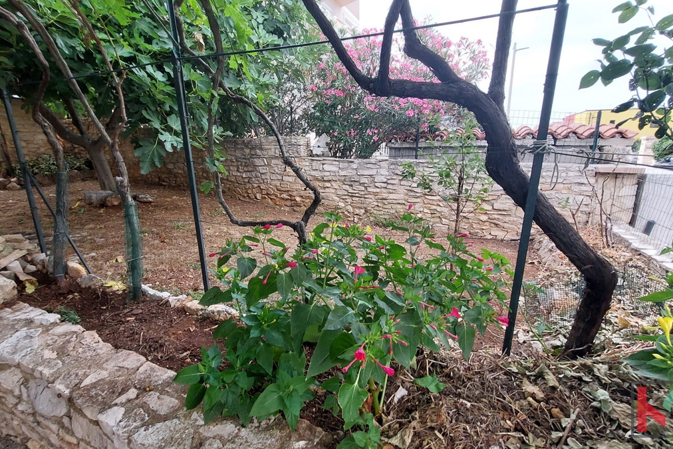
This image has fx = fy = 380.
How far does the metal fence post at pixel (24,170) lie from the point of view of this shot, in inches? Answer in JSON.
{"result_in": 114.0}
